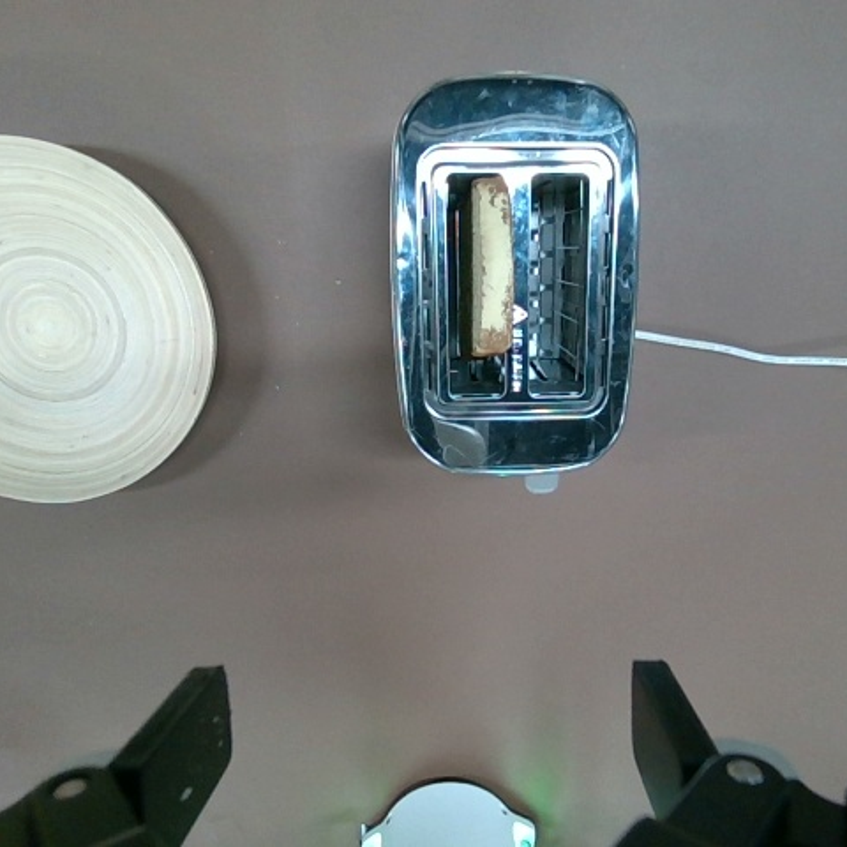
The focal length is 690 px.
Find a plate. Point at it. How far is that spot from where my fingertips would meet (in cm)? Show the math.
Where the fingertips would meet: at (432, 675), depth ~ 16.4 cm
Plate: at (62, 318), depth ~ 58.6 cm
Ahead = object depth - fingertip depth = 58.6 - 16.4 = 42.2 cm
Right of the fingertips ~ -34.8 cm
Down from the fingertips ~ -15.3 cm
Distance = sqrt(ahead**2 + right**2 + down**2) = sqrt(42.2**2 + (-34.8)**2 + (-15.3)**2) = 56.8 cm
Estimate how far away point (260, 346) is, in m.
0.610
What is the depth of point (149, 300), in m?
0.576
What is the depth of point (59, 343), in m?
0.592
